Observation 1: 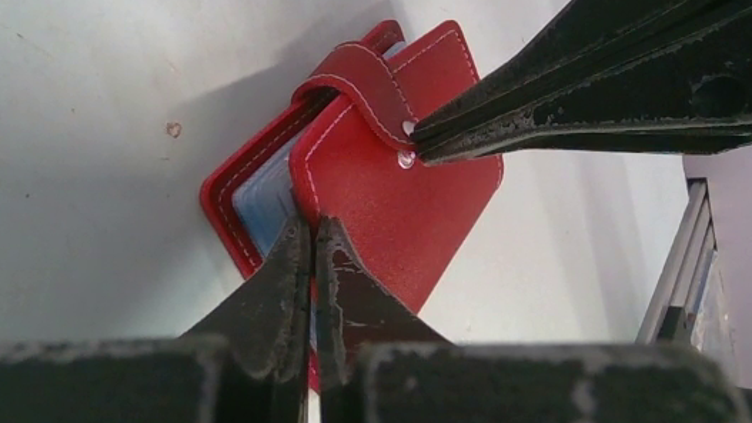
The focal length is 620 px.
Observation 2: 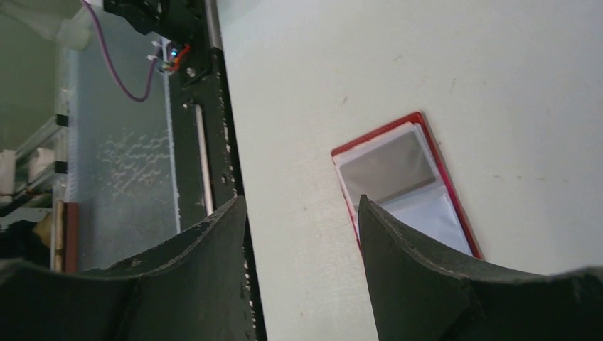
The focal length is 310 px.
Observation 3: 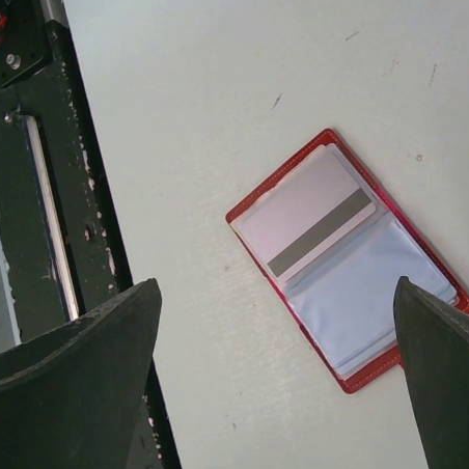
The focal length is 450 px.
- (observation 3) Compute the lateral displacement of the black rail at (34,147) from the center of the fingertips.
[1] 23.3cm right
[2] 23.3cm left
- [2]
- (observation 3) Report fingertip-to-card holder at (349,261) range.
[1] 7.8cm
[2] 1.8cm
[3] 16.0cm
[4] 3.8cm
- [3]
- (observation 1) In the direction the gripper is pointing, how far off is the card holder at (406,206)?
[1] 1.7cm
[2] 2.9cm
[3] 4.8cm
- [1]
